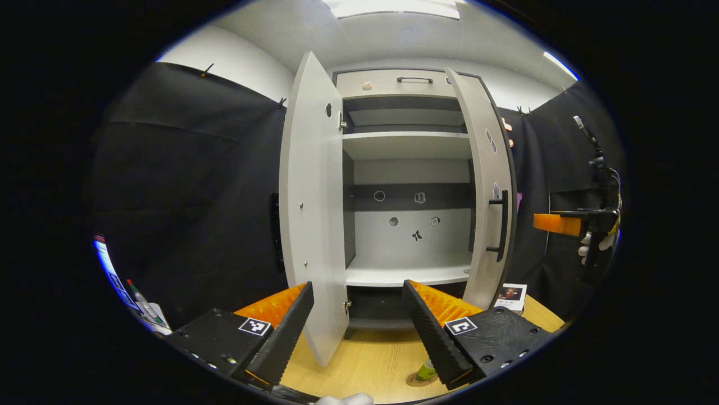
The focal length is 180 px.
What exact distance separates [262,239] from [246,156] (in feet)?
1.832

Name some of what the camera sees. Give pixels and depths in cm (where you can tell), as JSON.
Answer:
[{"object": "table", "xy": [365, 365]}, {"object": "small green bottle", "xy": [427, 370]}, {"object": "screen", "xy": [107, 264]}, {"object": "handle", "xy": [414, 79], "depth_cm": 41.9}, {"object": "booklet", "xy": [510, 295]}]

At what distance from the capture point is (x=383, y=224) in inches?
28.18

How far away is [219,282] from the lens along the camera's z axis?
63.2cm

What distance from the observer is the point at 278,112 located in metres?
1.049

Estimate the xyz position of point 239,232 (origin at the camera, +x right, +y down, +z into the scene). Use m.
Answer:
(-0.642, 0.170, 0.807)

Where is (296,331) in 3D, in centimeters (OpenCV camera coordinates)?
(-4.2, 9.8, 8.8)

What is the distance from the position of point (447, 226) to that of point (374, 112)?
585mm

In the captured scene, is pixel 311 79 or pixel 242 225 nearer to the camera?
pixel 311 79

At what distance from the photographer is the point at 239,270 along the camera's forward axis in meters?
0.766

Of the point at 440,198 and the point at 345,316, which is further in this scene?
the point at 440,198

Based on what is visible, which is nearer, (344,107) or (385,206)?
(344,107)

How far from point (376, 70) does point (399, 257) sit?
2.630ft

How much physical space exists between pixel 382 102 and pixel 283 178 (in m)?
0.464

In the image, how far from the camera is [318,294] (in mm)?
278

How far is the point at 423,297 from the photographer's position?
0.374 ft

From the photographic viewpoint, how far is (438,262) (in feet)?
1.926

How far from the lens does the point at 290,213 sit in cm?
22.1
